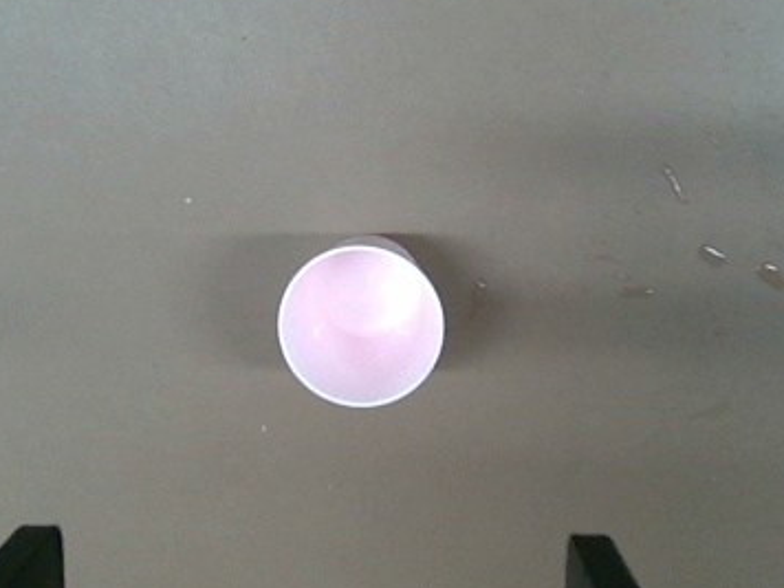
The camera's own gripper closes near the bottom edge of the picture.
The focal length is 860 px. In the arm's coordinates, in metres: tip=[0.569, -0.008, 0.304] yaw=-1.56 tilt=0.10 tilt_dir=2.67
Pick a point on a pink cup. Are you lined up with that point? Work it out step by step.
Pink cup: pixel (360, 320)
Spot straight below the gripper: (377, 274)
Gap right in the image ≈ -0.010 m
Gap up in the image ≈ -0.026 m
Image right, in the arm's axes = (cos(yaw), sin(yaw)) = (cos(-1.56), sin(-1.56)) = (0.011, -1.000)
Image up, in the arm's axes = (-sin(yaw), cos(yaw)) = (1.000, 0.011)
Move = gap right × image right + gap up × image up = -0.010 × (0.011, -1.000) + (-0.026) × (1.000, 0.011) = (-0.026, 0.010) m
Goal = tip + move = (0.569, -0.008) + (-0.026, 0.010) = (0.543, 0.002) m
Length of the move = √((-0.026)² + 0.010²) = 0.028 m
Lined up (within 0.02 m)? 0.028 ≥ 0.02, so no
